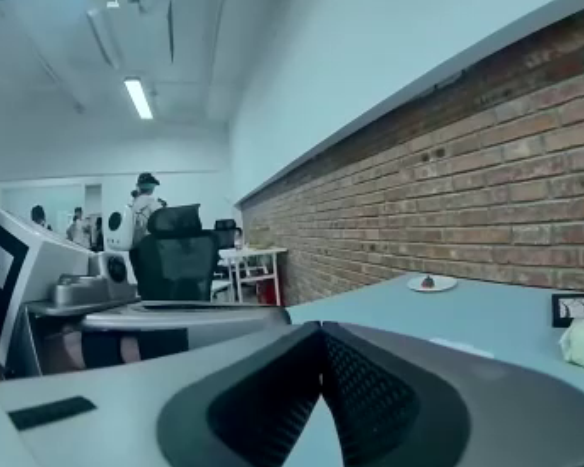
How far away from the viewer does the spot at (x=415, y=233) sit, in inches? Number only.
36.9
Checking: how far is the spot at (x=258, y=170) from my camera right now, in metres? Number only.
2.650
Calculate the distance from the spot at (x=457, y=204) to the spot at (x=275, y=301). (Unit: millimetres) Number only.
2087
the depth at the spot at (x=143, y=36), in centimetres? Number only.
188.8
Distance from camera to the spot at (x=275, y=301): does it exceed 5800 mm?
No.
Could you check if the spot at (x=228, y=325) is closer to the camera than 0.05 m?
No.
